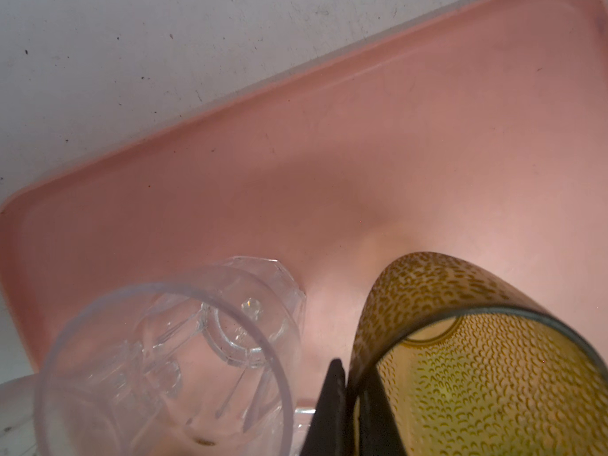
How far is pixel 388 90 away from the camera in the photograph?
0.166 meters

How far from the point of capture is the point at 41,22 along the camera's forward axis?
0.200 metres

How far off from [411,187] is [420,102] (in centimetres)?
4.8

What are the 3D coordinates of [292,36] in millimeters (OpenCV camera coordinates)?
(-6, -108, 176)

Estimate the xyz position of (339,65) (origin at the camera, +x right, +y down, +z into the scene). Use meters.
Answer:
(0.022, -0.089, 0.167)

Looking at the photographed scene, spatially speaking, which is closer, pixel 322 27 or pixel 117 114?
pixel 322 27

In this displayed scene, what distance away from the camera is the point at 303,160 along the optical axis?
0.180 meters

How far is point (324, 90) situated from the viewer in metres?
0.173

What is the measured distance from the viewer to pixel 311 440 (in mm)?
68

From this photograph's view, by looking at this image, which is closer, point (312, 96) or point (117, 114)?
point (312, 96)

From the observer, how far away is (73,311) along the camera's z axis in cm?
21.4

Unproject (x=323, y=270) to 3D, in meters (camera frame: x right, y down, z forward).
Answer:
(0.014, 0.024, 0.185)

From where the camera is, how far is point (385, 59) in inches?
6.47

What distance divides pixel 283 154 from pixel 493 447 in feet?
0.521

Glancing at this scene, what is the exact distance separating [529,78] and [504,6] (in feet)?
0.133

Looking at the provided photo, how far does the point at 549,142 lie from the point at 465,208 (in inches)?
2.42

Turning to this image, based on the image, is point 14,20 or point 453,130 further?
point 14,20

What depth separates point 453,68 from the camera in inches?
6.23

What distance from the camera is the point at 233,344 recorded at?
0.199 metres

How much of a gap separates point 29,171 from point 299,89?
174mm

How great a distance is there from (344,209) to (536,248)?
4.66 inches
